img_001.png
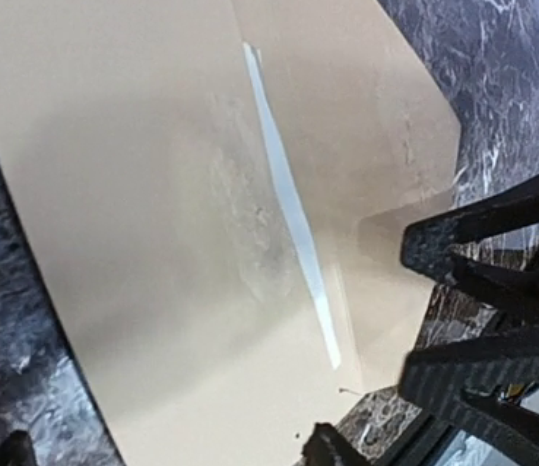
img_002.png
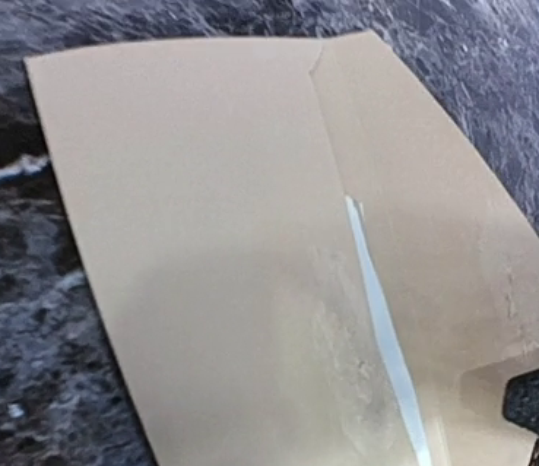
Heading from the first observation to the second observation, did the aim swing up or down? Up
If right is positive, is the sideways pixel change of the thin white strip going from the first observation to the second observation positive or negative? Positive
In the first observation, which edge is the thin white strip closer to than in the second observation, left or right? Left
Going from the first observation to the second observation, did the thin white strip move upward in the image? No
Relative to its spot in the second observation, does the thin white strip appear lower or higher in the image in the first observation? Higher
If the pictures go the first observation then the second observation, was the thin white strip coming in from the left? Yes
